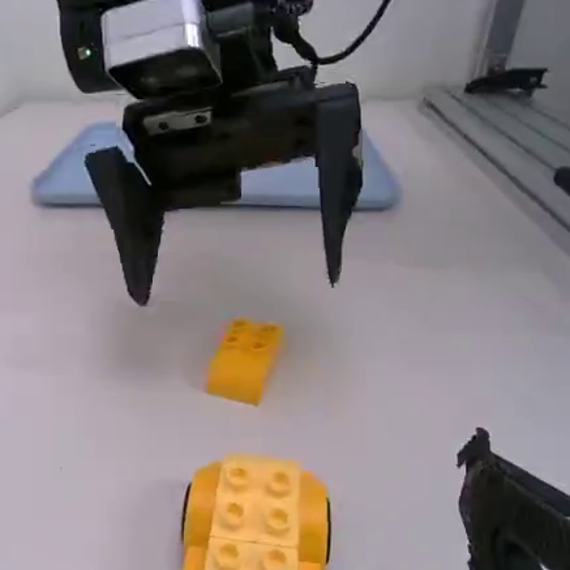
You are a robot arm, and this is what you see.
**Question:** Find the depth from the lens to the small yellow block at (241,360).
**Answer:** 0.289 m

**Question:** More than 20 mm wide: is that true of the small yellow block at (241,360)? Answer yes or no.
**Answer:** Yes

